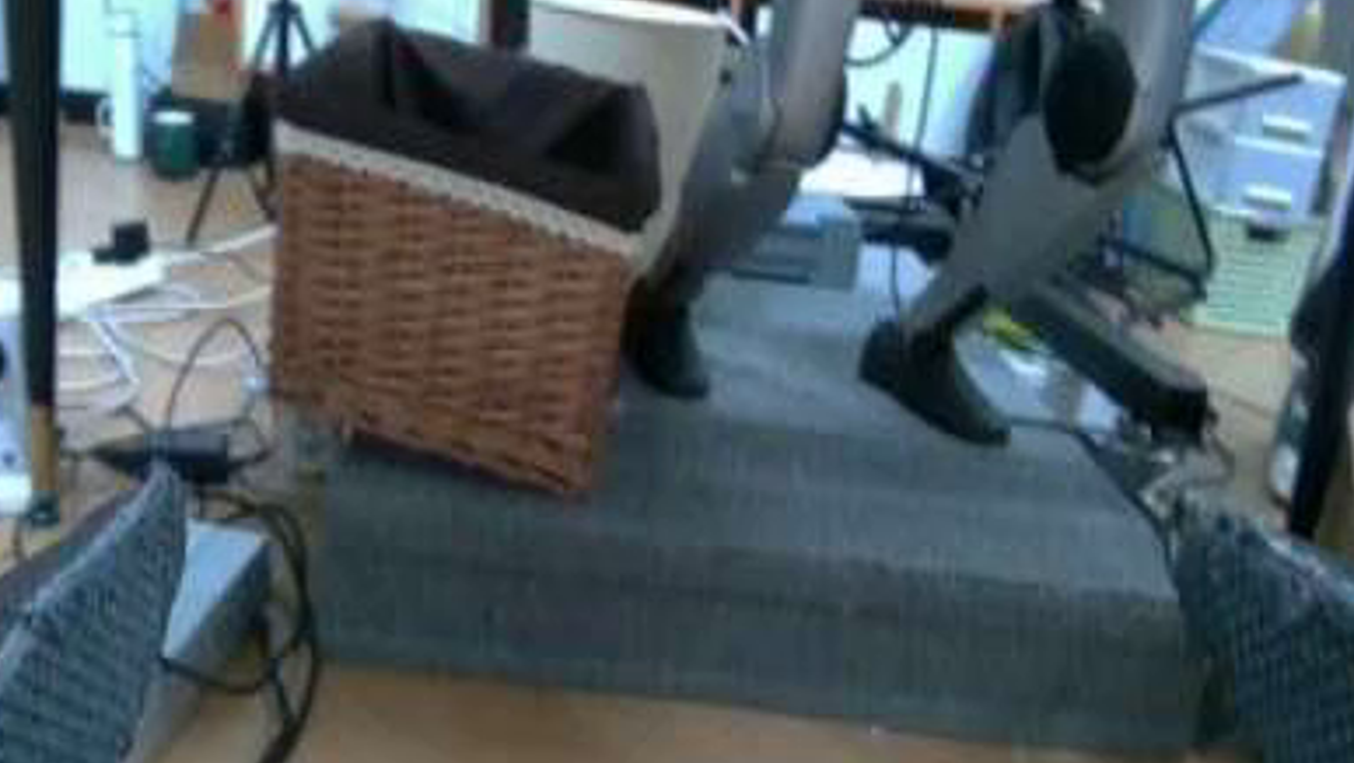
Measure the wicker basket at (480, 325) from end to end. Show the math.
Physical size ≈ 28.5 cm
Opposite edges: (278, 264), (613, 366)
Size in pixels = √((613 - 278)² + (366 - 264)²) = 350 px
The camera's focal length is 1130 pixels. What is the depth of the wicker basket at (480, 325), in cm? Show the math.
Distance from the camera = focal length × physical size / size in pixels = 1130 × 28.5 / 350 = 92.0 cm
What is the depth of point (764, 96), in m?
0.996
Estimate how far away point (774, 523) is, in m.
0.975
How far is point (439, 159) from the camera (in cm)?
89.6
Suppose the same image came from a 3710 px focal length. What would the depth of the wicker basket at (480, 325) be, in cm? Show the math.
Distance from the camera = focal length × physical size / size in pixels = 3710 × 28.5 / 350 = 302.1 cm
